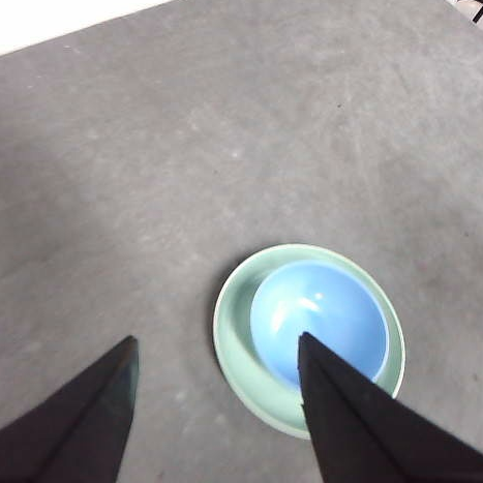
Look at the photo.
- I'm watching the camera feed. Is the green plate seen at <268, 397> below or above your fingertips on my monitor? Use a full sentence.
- The green plate seen at <268, 397> appears below the fingertips in the photo.
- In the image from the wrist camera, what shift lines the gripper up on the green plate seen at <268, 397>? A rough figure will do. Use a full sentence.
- The sideways and vertical offset from the gripper's axis to the green plate seen at <268, 397> is 5 cm to the right and 24 cm down.
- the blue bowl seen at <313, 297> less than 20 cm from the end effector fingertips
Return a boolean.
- False
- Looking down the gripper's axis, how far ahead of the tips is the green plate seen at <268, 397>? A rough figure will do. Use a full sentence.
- For the fingertips to be even with the green plate seen at <268, 397>, the arm must advance 27 cm.
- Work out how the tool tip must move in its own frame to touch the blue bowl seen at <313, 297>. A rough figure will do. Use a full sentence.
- Measured from the fingertips in the end effector's frame, the blue bowl seen at <313, 297> lies 10 cm to the right, 17 cm down and 35 cm forward.
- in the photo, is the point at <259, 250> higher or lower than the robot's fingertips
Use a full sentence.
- In the photo, the point at <259, 250> appears higher than the robot's fingertips.
